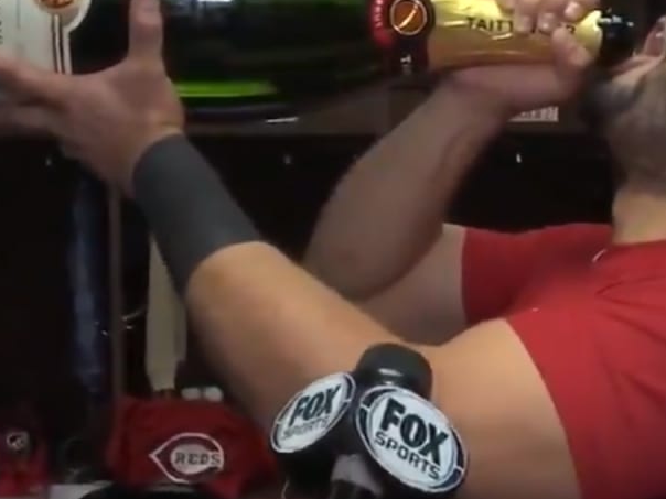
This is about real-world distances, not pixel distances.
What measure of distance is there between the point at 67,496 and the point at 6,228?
28.7 inches

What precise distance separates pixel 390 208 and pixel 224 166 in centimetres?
235

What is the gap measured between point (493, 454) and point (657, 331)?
5.2 inches

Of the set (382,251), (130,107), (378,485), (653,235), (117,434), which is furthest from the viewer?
(117,434)

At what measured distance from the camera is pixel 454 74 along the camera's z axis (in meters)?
1.14

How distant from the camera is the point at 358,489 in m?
0.46

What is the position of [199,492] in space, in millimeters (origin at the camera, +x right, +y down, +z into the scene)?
(-257, 469, 2712)

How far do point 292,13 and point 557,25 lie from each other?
0.22m

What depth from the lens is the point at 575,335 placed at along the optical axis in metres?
0.75

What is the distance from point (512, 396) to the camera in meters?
0.70

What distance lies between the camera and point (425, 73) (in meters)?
1.15

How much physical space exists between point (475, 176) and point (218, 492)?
3.58 ft

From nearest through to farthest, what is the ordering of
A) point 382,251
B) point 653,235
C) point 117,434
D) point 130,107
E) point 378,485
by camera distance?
point 378,485
point 130,107
point 653,235
point 382,251
point 117,434

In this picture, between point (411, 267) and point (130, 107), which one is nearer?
point (130, 107)

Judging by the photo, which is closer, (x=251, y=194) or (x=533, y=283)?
(x=533, y=283)

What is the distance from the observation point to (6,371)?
3.58 m

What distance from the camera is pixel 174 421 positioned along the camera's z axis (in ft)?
9.96

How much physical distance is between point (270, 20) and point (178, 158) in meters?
0.36

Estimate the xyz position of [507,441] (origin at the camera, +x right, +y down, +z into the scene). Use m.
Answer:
(0.09, 0.10, 0.69)

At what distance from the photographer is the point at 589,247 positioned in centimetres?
111

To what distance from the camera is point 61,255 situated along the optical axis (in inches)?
140

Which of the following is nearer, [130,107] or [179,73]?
[130,107]

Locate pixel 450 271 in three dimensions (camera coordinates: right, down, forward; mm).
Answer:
(97, 18, 1141)
